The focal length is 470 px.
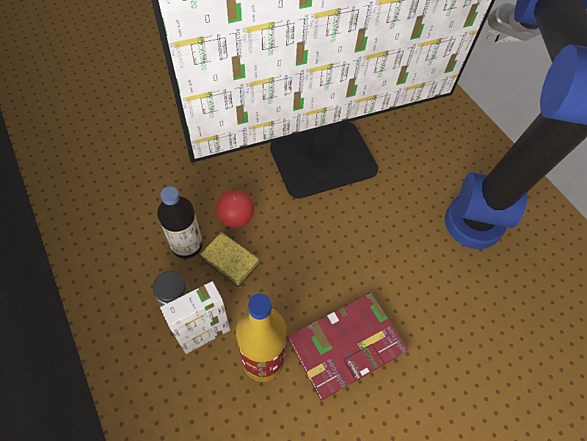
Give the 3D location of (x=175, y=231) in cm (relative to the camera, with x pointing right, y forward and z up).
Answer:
(-21.5, 86.5, -2.1)

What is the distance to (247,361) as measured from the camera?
749mm

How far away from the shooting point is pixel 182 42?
698mm

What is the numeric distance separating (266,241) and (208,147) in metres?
0.228

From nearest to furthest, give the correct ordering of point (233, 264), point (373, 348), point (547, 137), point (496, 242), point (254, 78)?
point (547, 137), point (254, 78), point (373, 348), point (233, 264), point (496, 242)

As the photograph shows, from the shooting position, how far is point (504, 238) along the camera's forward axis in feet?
3.343

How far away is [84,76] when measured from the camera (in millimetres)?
1203

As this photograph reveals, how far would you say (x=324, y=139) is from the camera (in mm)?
1048

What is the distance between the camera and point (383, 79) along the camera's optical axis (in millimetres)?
932

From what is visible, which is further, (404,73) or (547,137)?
(404,73)

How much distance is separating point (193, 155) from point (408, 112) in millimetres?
572

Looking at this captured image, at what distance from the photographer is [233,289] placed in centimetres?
93.6

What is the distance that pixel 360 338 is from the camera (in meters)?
0.877

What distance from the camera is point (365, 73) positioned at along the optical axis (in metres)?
0.897

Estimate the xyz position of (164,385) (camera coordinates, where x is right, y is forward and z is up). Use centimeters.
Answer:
(-22.9, 84.1, -29.3)

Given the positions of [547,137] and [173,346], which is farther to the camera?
[173,346]

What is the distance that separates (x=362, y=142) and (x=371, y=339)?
0.474 metres

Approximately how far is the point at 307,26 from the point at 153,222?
1.680 ft

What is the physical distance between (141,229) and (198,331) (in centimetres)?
29.5

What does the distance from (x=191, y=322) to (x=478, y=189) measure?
1.906ft

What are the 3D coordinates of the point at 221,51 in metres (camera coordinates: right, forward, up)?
(-0.111, 0.737, 0.263)

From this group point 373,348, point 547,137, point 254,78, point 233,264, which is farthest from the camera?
point 233,264
